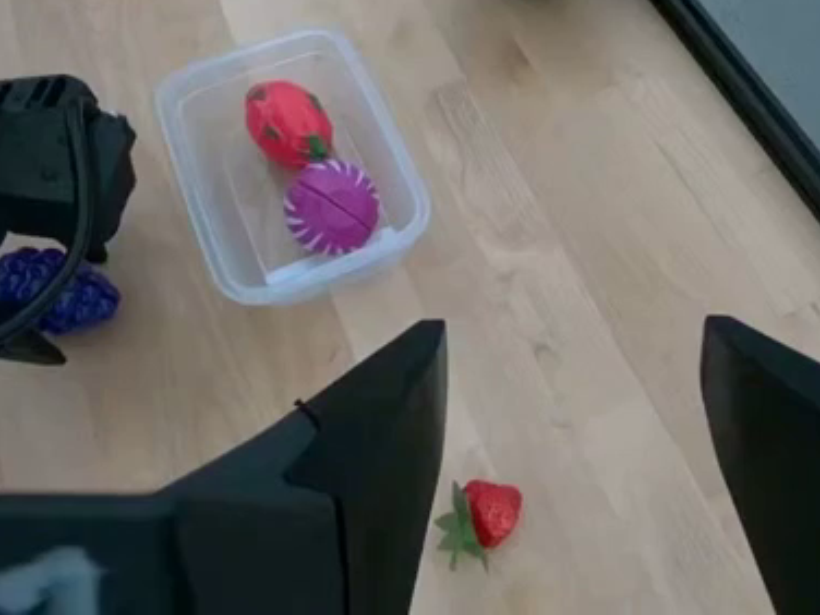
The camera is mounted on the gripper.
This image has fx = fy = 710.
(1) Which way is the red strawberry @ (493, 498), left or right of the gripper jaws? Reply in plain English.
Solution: Left!
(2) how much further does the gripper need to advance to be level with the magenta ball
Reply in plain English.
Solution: I'd say 278 mm.
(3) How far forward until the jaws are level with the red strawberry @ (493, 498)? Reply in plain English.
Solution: I'd say 181 mm.
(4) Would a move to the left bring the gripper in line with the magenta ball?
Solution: yes
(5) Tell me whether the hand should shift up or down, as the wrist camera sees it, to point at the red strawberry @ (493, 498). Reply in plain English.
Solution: That's a move down.
